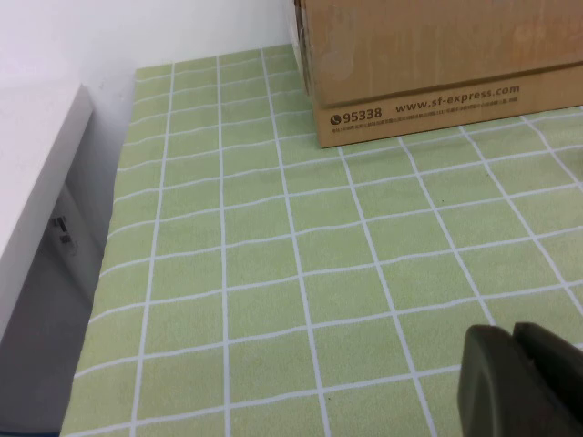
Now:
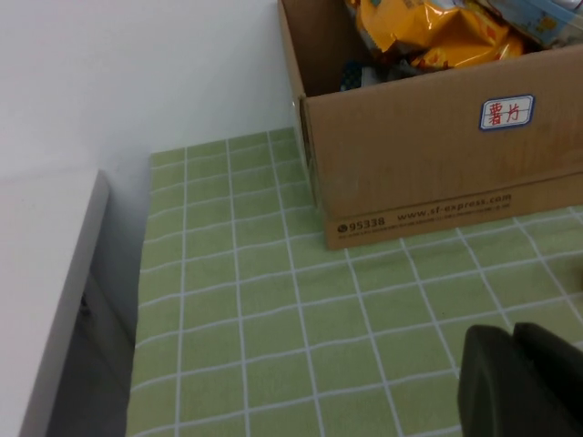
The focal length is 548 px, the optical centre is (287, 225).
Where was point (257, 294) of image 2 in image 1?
[241, 187]
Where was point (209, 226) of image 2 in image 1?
[194, 129]
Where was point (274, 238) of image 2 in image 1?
[263, 139]
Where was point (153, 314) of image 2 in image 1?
[128, 206]
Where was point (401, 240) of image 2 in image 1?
[399, 139]
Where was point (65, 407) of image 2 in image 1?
[44, 349]
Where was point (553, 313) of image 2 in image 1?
[563, 198]
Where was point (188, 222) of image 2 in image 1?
[171, 127]
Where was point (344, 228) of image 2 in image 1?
[338, 119]
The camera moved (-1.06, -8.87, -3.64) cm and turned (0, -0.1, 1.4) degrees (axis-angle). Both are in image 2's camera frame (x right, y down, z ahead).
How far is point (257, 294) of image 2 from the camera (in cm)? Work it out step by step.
In image 1: (241, 187)
Lens distortion: small
Corrected for the turn = (241, 187) rotated by (0, 0.1, -1.4) degrees = (241, 188)
Shift in y = 188 − 294 = -106 px
Pixels from centre = 188 − 225 = -37 px
Depth = (focal length × move down − pixels from centre × move ahead) ÷ shift = (548 × (-8.87) − (-37) × (-3.64)) ÷ (-106) = (-4860.76 − 134.68) ÷ (-106) = -4995.44 ÷ (-106) = 47.1 cm
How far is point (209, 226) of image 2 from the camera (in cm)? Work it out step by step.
In image 1: (194, 129)
Lens distortion: small
Corrected for the turn = (194, 129) rotated by (0, 0.1, -1.4) degrees = (193, 131)
Shift in y = 131 − 226 = -95 px
Pixels from centre = 131 − 225 = -94 px
Depth = (focal length × move down − pixels from centre × move ahead) ÷ shift = (548 × (-8.87) − (-94) × (-3.64)) ÷ (-95) = (-4860.76 − 342.16) ÷ (-95) = -5202.92 ÷ (-95) = 54.8 cm
